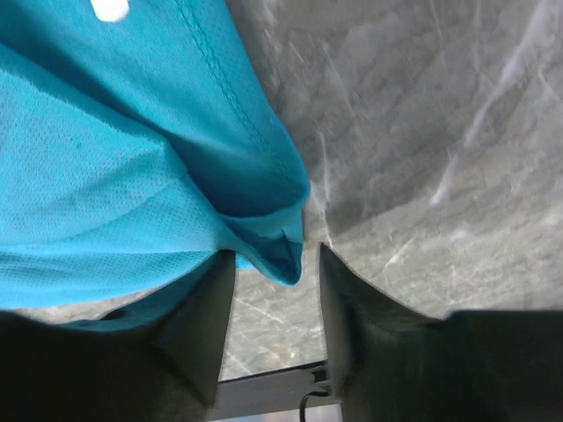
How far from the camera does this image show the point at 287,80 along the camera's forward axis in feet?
0.324

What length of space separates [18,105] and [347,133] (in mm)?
97

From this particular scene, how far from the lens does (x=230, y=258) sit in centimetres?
12.8

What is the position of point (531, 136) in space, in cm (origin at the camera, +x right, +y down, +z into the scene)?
(7.9, -2.4, 11.2)

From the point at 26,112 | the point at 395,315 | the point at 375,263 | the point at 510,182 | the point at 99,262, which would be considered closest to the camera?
the point at 395,315

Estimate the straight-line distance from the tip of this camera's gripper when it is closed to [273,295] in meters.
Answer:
0.058

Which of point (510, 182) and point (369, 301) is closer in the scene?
point (369, 301)

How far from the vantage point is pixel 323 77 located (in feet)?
0.321

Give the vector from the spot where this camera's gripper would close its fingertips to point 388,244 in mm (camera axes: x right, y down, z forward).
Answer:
(51, -2, 9)

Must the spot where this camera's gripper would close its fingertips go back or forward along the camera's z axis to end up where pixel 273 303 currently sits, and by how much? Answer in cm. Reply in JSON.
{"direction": "forward", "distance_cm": 5.6}

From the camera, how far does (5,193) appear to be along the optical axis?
0.121 m

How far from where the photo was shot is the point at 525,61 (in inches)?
3.66

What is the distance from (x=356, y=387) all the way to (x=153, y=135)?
0.089 m

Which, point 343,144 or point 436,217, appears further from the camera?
point 436,217

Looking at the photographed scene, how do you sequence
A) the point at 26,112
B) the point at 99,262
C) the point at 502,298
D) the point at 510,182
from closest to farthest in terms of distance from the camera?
1. the point at 26,112
2. the point at 510,182
3. the point at 99,262
4. the point at 502,298

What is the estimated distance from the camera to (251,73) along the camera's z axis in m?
0.093

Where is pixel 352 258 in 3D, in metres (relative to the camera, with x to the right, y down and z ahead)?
(0.031, 0.024, 0.167)

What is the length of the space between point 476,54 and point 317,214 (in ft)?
0.256

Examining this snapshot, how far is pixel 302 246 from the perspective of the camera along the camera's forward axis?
15.0 cm

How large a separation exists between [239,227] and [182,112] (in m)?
0.050

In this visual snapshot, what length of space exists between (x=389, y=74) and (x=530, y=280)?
5.90 inches

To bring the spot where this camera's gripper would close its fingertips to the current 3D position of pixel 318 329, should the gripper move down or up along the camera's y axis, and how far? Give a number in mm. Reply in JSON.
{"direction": "down", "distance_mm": 63}

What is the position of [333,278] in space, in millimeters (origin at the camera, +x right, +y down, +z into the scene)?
(13, 21, 103)

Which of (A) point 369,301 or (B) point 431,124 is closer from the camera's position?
(A) point 369,301

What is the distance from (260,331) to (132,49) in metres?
0.198

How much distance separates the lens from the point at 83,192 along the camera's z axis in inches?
4.65

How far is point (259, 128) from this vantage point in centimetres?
10.6
